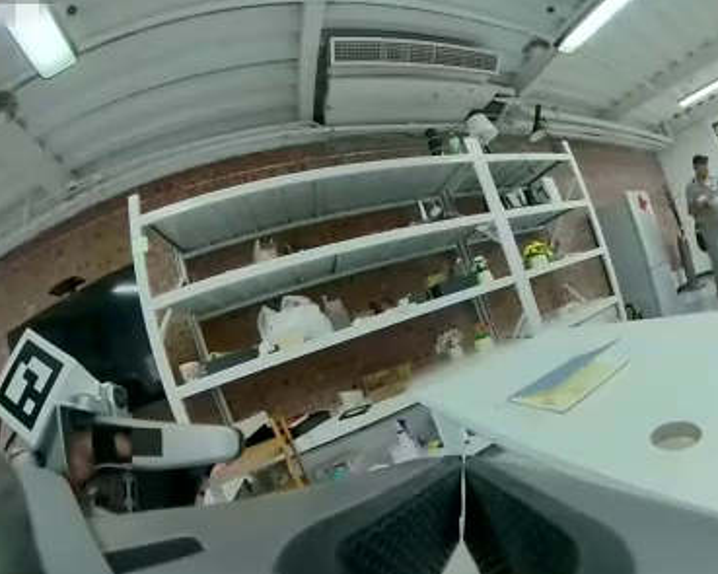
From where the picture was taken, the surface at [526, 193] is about 197 cm away.
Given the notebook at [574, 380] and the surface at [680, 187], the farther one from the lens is the surface at [680, 187].
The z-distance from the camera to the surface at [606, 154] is 298 cm.
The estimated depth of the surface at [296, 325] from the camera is 146 cm.
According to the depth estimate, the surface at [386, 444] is 179 cm from the camera.
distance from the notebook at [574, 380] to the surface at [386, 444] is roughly 162 cm
